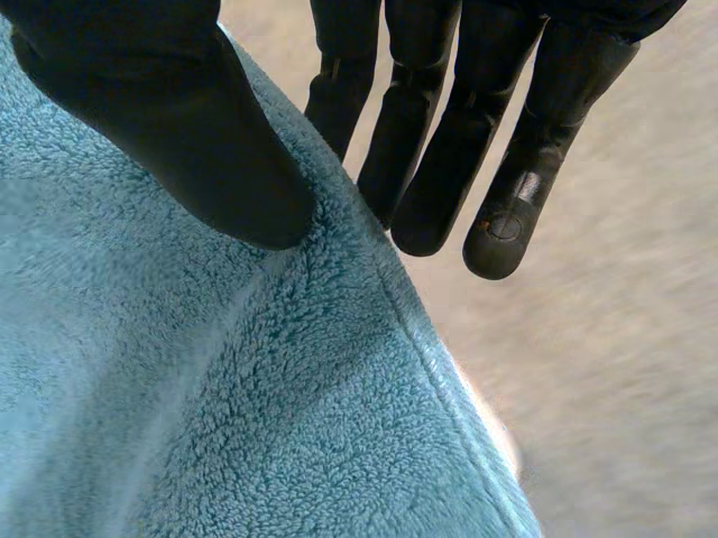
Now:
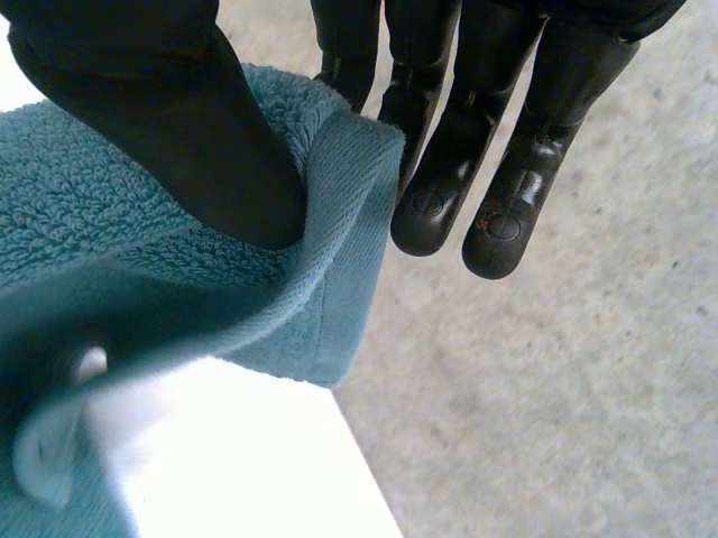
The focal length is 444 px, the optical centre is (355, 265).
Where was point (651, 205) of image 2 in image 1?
[629, 72]
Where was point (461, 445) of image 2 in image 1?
[505, 311]
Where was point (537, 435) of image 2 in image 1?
[566, 290]
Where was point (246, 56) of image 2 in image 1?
[278, 41]
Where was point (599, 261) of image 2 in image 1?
[592, 133]
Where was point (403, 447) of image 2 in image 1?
[460, 321]
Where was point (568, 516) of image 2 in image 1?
[603, 352]
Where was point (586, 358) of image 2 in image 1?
[595, 218]
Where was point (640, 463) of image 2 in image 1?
[657, 297]
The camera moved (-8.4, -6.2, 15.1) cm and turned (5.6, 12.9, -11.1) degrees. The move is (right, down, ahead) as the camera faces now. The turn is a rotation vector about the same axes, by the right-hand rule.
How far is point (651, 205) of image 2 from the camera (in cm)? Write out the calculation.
In image 1: (629, 72)
Lens distortion: small
Without the rotation = (629, 72) rotated by (-5.6, -12.9, 11.1) degrees = (524, 178)
Parallax in x = 524 - 651 = -127 px
Pixels from centre = 524 - 355 = 169 px
Depth = (focal length * move right - pixels from centre * move ahead) / parallax = (444 * (-8.4) - 169 * 15.1) / (-127) = (-3729.6 - 2551.9) / (-127) = -6281.5 / (-127) = 49.5 cm
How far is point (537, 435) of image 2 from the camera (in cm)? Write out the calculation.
In image 1: (566, 290)
Lens distortion: small
Without the rotation = (566, 290) rotated by (-5.6, -12.9, 11.1) degrees = (444, 359)
Parallax in x = 444 - 537 = -93 px
Pixels from centre = 444 - 355 = 89 px
Depth = (focal length * move right - pixels from centre * move ahead) / parallax = (444 * (-8.4) - 89 * 15.1) / (-93) = (-3729.6 - 1343.9) / (-93) = -5073.5 / (-93) = 54.6 cm
